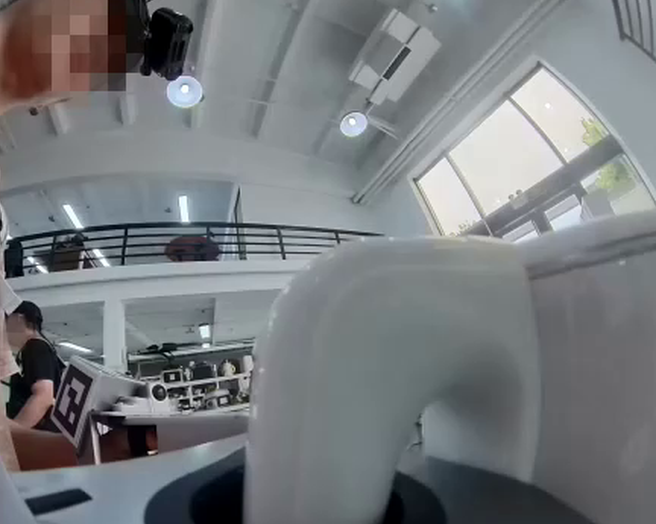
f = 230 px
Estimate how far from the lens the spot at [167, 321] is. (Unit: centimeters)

roughly 336 cm

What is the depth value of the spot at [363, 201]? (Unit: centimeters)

roughly 499 cm

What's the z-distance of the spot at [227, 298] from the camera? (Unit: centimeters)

roughly 316 cm

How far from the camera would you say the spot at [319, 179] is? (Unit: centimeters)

roughly 474 cm

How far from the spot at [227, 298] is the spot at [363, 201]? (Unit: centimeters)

roughly 343 cm

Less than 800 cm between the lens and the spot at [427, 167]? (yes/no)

yes

